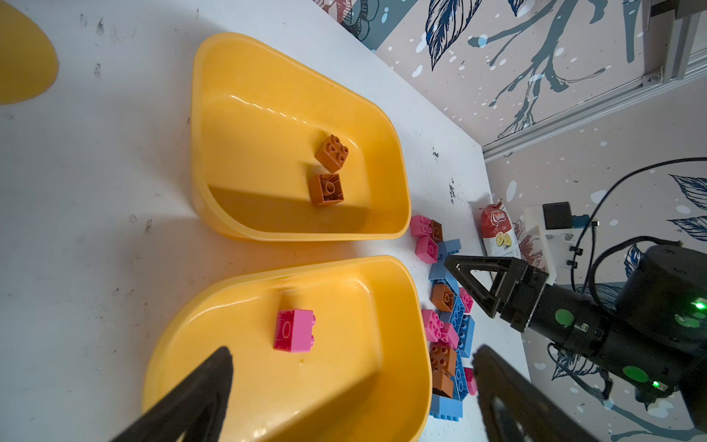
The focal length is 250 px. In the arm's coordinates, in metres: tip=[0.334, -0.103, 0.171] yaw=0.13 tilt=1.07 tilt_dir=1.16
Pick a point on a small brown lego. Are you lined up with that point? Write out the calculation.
Small brown lego: pixel (332, 152)
Going straight down, the gripper lands at: (220, 340)
Gap right in the picture: about 0.084 m
Gap up in the picture: about 0.191 m
Picture right, in the arm's axes = (cos(yaw), sin(yaw)) = (cos(0.13), sin(0.13)) = (0.992, 0.130)
Picture up, in the arm's axes = (-sin(yaw), cos(yaw)) = (-0.130, 0.992)
Move = gap right * picture right + gap up * picture up = 0.084 * (0.992, 0.130) + 0.191 * (-0.130, 0.992) = (0.058, 0.200) m
Target = tip + move = (0.334, -0.103) + (0.058, 0.200) = (0.392, 0.097) m
Distance to move = sqrt(0.058^2 + 0.200^2) = 0.208 m
Lined up (within 0.02 m)? 0.208 >= 0.02, so no
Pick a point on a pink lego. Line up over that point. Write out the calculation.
Pink lego: pixel (295, 321)
Going straight down, the gripper lands at: (220, 340)
Gap right in the picture: about 0.048 m
Gap up in the picture: about 0.013 m
Picture right, in the arm's axes = (cos(yaw), sin(yaw)) = (cos(0.13), sin(0.13)) = (0.992, 0.130)
Picture up, in the arm's axes = (-sin(yaw), cos(yaw)) = (-0.130, 0.992)
Move = gap right * picture right + gap up * picture up = 0.048 * (0.992, 0.130) + 0.013 * (-0.130, 0.992) = (0.046, 0.019) m
Target = tip + move = (0.334, -0.103) + (0.046, 0.019) = (0.380, -0.084) m
Distance to move = sqrt(0.046^2 + 0.019^2) = 0.050 m
Lined up to begin with (within 0.02 m)? 0.050 >= 0.02, so no
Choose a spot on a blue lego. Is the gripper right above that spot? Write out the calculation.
Blue lego: pixel (465, 332)
Going straight down, the gripper lands at: (220, 340)
Gap right in the picture: about 0.376 m
Gap up in the picture: about -0.004 m
Picture right, in the arm's axes = (cos(yaw), sin(yaw)) = (cos(0.13), sin(0.13)) = (0.992, 0.130)
Picture up, in the arm's axes = (-sin(yaw), cos(yaw)) = (-0.130, 0.992)
Move = gap right * picture right + gap up * picture up = 0.376 * (0.992, 0.130) + (-0.004) * (-0.130, 0.992) = (0.374, 0.045) m
Target = tip + move = (0.334, -0.103) + (0.374, 0.045) = (0.708, -0.058) m
Distance to move = sqrt(0.374^2 + 0.045^2) = 0.377 m
Lined up (within 0.02 m)? 0.377 >= 0.02, so no
